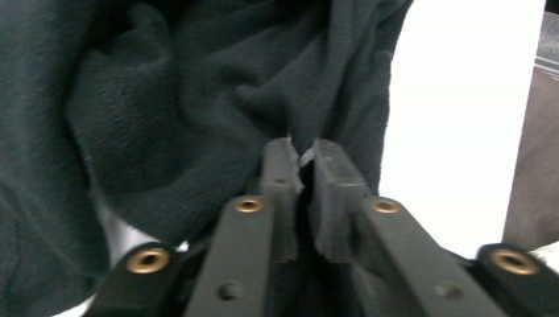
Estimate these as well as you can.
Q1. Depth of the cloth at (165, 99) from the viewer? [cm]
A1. 10.2 cm

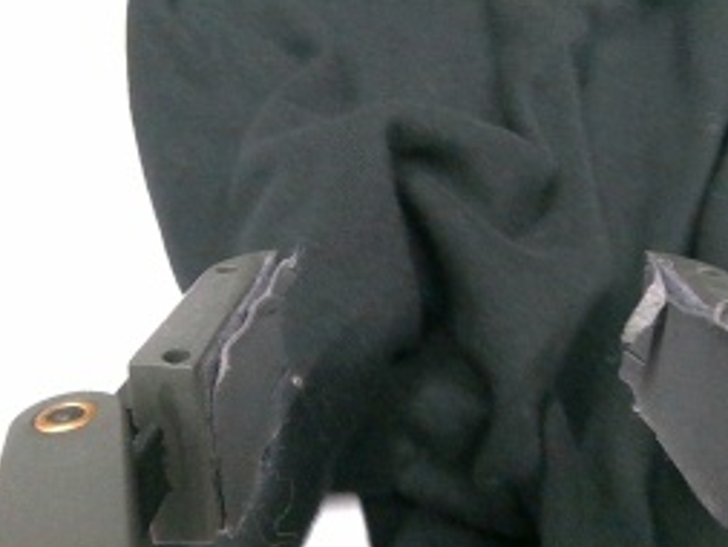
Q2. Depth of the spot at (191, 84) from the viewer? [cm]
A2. 21.6 cm

